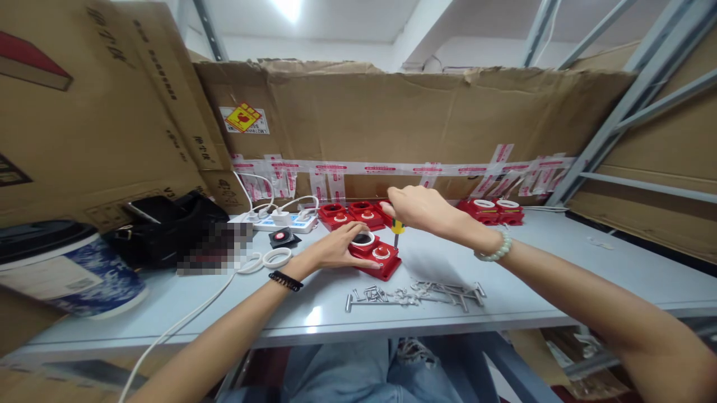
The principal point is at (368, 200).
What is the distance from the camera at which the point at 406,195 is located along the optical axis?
233 millimetres

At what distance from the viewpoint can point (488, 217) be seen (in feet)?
1.676

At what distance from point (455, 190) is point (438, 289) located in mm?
385

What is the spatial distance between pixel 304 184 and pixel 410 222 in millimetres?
392

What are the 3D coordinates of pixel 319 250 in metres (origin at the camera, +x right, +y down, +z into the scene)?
(-0.081, 0.109, 0.291)

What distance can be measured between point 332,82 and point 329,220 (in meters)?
0.405

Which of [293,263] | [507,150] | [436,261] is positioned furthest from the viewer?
[507,150]

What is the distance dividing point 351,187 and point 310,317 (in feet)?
1.250

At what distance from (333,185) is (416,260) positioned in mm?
338

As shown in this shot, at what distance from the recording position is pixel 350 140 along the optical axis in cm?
43.6

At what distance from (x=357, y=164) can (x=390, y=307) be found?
1.325 ft

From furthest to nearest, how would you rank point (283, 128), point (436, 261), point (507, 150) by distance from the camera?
point (507, 150), point (283, 128), point (436, 261)

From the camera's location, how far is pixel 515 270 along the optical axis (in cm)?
17.5

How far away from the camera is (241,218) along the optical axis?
48.4 centimetres

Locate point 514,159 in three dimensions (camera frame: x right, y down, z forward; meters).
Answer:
(0.409, -0.151, 0.499)

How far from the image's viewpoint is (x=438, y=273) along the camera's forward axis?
0.330 meters

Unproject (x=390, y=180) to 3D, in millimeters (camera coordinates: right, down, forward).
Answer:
(62, -76, 517)

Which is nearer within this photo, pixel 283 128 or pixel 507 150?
pixel 283 128

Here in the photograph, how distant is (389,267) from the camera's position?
0.326m

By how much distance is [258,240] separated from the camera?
46.6cm

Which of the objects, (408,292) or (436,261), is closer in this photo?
(408,292)

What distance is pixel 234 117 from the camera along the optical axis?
41.6 cm
